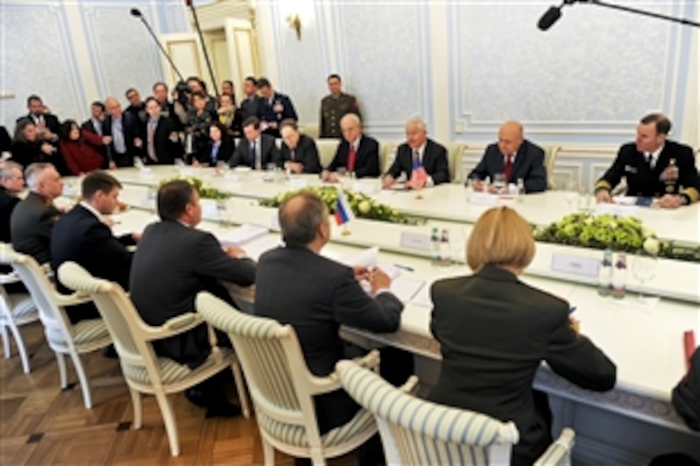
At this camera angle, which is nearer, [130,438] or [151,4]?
[130,438]

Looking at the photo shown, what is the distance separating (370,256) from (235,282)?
58 cm

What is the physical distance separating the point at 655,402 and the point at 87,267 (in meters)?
2.38

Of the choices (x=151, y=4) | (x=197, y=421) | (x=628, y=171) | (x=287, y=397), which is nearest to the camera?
(x=287, y=397)

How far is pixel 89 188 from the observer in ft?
8.52

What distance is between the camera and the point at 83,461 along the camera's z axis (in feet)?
7.55

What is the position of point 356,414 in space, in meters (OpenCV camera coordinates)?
(0.02, 0.60, 1.74)

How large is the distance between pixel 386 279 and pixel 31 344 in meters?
2.84

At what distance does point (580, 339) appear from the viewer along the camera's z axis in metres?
1.28

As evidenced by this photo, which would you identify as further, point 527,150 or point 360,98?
point 360,98

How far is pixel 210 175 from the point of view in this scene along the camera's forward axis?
15.3 feet

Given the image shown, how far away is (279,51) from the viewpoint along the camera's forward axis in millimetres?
6688

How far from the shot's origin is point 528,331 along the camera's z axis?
1.21m

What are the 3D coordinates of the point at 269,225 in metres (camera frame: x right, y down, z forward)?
(-0.45, -0.04, 2.92)

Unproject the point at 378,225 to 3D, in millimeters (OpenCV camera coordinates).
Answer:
(145, -36, 2631)

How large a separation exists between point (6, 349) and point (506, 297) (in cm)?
339

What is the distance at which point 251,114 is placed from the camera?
6301mm

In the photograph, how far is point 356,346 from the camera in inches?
81.4

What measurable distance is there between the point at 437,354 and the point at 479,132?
393 cm

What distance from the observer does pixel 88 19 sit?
7727 millimetres

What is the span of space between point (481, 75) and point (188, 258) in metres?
3.87

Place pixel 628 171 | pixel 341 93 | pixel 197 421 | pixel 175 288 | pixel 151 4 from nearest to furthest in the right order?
pixel 175 288
pixel 197 421
pixel 628 171
pixel 341 93
pixel 151 4

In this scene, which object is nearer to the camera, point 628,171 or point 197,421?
point 197,421
